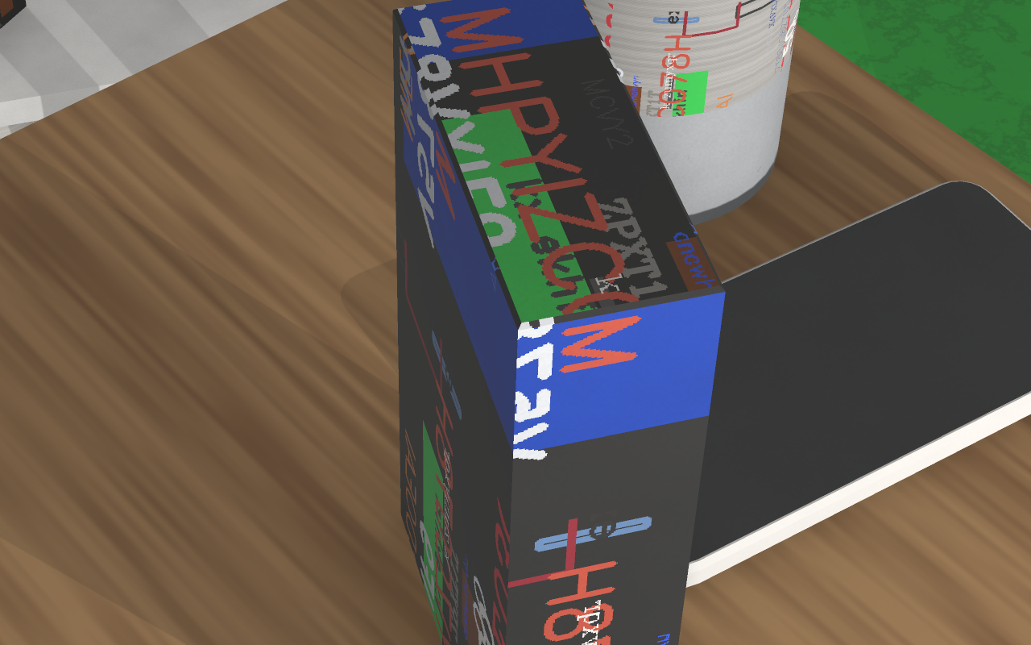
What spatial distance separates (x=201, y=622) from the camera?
50.7 cm

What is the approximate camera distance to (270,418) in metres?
0.550

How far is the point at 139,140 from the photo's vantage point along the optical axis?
0.620m

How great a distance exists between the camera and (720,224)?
0.603 metres

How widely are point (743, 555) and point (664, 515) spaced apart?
113 millimetres

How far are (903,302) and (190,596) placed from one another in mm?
196

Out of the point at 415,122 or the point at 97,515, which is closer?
the point at 415,122

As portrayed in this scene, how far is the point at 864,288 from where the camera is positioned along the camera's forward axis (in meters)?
0.576

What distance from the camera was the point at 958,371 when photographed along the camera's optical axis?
1.825ft

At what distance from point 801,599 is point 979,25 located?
2061mm

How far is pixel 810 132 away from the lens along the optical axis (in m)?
0.630

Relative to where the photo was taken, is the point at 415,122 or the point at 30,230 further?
the point at 30,230

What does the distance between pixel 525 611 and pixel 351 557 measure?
0.108 meters

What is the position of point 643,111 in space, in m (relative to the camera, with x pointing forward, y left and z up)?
(0.571, -0.033, 0.054)

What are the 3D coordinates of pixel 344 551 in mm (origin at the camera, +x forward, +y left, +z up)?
(522, 40, -54)

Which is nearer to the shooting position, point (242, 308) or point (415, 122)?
point (415, 122)

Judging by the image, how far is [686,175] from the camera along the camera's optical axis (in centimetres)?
58.8
